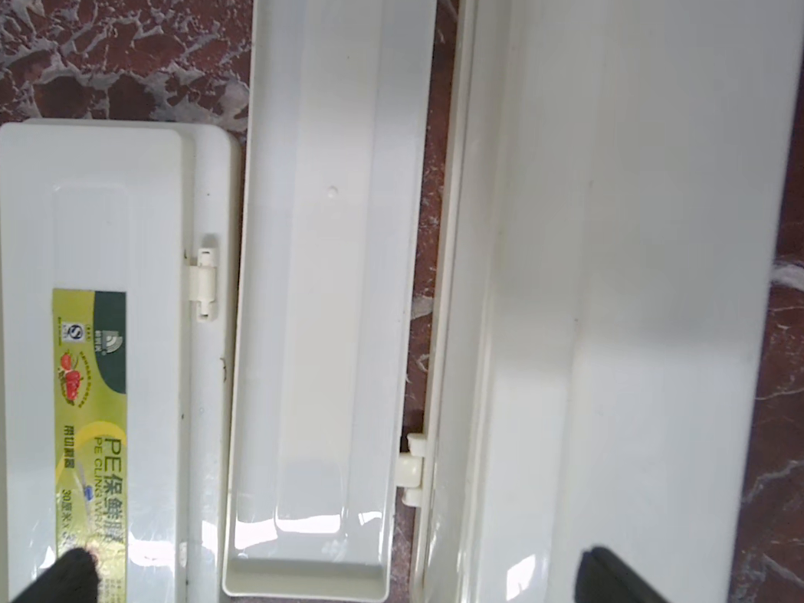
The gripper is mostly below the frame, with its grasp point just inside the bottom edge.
Q1. Along the direction of approach, how far does the open dispenser at (605, 226) lie ahead of the tips?
A1. 2.6 inches.

Q2. Is the gripper more to the left than the open dispenser at (605, 226) is?
A2. Yep.

Q3. Which way in the onboard image, up or down, gets the tool pointing at the open dispenser at (605, 226)?
A3. Up.

